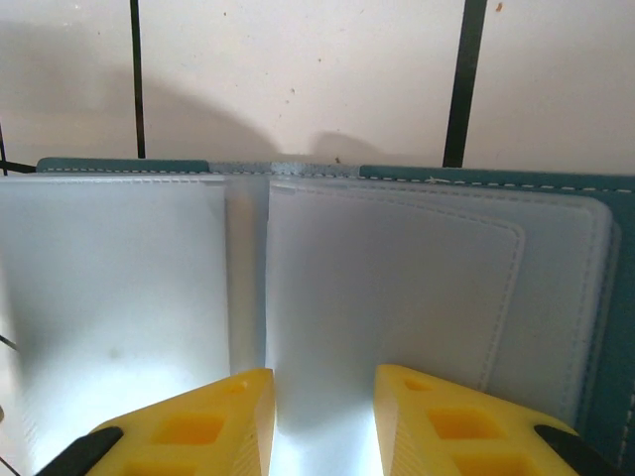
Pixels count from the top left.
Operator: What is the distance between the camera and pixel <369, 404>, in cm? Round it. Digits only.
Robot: 9
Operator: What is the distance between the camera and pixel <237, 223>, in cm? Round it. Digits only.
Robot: 11
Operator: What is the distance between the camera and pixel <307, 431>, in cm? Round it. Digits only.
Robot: 11
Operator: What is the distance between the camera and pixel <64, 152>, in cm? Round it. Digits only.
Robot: 15
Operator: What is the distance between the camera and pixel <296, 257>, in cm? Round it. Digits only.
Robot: 10
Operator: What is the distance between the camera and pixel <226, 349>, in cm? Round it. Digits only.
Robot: 12
